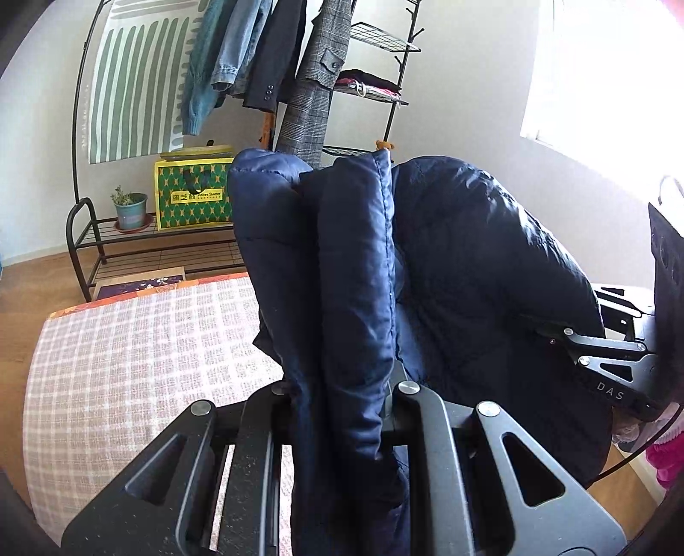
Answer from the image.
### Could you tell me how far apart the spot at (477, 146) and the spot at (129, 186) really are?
182.6 cm

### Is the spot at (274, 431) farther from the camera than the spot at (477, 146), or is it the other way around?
the spot at (477, 146)

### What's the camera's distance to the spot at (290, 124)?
77.8 cm

